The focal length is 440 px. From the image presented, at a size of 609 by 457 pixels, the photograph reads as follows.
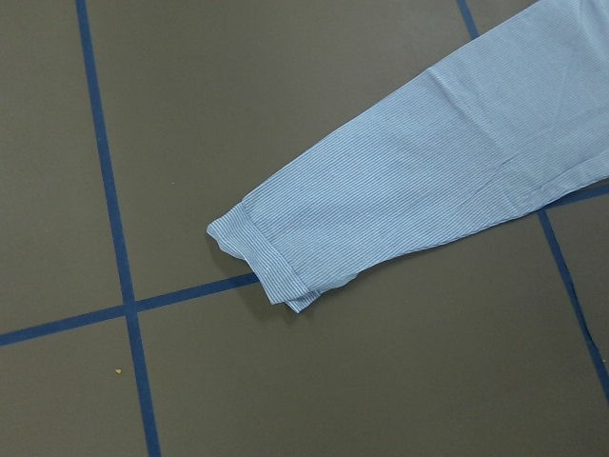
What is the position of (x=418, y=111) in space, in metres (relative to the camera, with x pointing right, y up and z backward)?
(0.116, 0.122, -0.454)

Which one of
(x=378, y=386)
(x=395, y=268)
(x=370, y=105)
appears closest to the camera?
(x=378, y=386)

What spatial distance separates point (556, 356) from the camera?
1.330 ft

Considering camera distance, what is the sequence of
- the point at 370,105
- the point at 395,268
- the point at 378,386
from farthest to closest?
the point at 370,105 > the point at 395,268 > the point at 378,386

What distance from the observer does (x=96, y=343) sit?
0.381 m

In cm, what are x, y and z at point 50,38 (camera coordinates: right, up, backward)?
(-25.8, 19.5, -44.7)

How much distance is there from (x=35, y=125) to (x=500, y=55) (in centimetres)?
48.2

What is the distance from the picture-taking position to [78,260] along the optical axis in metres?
0.396

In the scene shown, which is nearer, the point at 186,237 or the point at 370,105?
the point at 186,237

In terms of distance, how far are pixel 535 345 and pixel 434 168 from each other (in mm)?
189

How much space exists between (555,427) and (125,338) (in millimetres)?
386

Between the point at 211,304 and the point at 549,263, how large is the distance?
32.2 cm

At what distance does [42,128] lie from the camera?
0.423 m

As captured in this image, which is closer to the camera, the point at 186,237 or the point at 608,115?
the point at 186,237

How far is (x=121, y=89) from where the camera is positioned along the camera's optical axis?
1.438 feet

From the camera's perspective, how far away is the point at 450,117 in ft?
1.493

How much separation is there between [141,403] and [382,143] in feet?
1.061

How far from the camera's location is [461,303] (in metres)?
0.411

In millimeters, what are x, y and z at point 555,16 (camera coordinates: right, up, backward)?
(282, 242, -496)

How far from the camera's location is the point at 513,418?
39.0cm

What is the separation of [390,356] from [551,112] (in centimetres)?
30.8

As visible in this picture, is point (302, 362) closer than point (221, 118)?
Yes

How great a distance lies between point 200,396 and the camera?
377 millimetres
